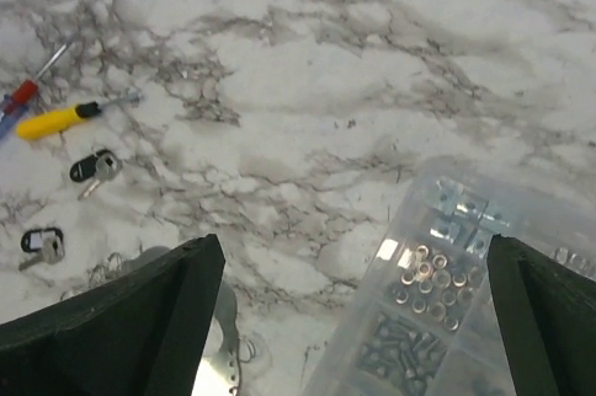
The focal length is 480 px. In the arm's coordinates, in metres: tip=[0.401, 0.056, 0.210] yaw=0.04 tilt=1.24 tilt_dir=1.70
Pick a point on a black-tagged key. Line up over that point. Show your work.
Black-tagged key: at (31, 241)
Spot straight below the gripper: (442, 311)
Gap right in the image ≈ -0.385 m
Gap up in the image ≈ 0.080 m
Image right, in the arm's axes = (cos(yaw), sin(yaw)) = (cos(0.04), sin(0.04)) = (0.999, 0.040)
Image up, in the arm's axes = (-sin(yaw), cos(yaw)) = (-0.040, 0.999)
Move = gap right × image right + gap up × image up = -0.385 × (0.999, 0.040) + 0.080 × (-0.040, 0.999) = (-0.388, 0.065) m
New position = tip + move = (0.401, 0.056) + (-0.388, 0.065) = (0.013, 0.121) m
Distance to move = √((-0.388)² + 0.065²) = 0.393 m
Lined up before the move (within 0.02 m)? 0.393 ≥ 0.02, so no
